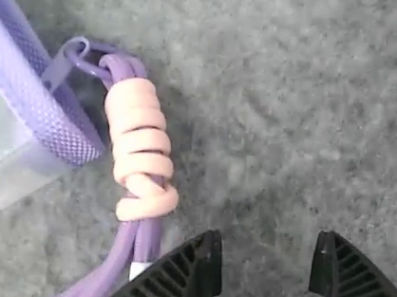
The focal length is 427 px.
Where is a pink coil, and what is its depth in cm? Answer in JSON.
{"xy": [142, 152], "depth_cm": 11.9}
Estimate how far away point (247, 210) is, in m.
0.14
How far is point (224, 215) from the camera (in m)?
0.14
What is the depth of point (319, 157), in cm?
14.0
